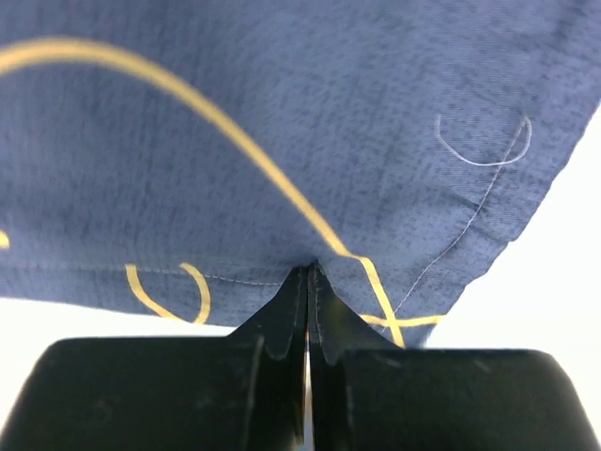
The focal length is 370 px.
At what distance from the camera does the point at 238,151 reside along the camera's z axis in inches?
4.61

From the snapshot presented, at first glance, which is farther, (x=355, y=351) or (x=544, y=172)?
(x=544, y=172)

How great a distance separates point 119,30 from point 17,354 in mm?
142

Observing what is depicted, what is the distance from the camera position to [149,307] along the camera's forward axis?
0.488ft

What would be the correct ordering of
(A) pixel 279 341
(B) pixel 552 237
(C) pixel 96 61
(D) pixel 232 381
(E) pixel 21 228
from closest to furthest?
(D) pixel 232 381
(A) pixel 279 341
(C) pixel 96 61
(E) pixel 21 228
(B) pixel 552 237

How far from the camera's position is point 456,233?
143 millimetres

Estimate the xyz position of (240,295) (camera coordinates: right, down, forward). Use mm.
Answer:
(-26, 28, 151)

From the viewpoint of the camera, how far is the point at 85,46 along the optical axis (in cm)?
9.4

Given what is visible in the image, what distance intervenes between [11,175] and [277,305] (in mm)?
91

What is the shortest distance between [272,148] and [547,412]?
0.335 feet

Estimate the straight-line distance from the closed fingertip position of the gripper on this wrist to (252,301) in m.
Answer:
0.03

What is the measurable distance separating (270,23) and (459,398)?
0.326 feet

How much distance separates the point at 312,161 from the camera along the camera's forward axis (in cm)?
12.2

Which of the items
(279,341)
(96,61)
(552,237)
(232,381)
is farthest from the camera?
(552,237)

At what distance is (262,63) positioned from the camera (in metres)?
0.10

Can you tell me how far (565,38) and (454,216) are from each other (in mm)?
64

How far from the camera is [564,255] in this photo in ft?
0.53

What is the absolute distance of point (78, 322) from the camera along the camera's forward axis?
0.488 feet

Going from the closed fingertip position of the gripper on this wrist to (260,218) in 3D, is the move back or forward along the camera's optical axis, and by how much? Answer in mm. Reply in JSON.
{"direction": "back", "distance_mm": 19}

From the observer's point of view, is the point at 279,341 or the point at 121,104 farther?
the point at 121,104

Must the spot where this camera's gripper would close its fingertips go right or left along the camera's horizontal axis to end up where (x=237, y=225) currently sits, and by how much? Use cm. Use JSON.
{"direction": "left", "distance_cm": 2.5}

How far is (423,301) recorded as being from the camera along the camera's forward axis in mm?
165

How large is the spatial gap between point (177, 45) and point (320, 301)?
0.08m

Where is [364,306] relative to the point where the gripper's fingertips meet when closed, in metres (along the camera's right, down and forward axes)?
(0.025, 0.016, 0.012)

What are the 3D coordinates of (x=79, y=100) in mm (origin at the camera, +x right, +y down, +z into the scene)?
(-63, -35, 101)

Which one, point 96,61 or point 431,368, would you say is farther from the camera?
point 96,61

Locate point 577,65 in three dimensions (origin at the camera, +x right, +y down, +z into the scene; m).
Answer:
(0.085, -0.050, 0.113)
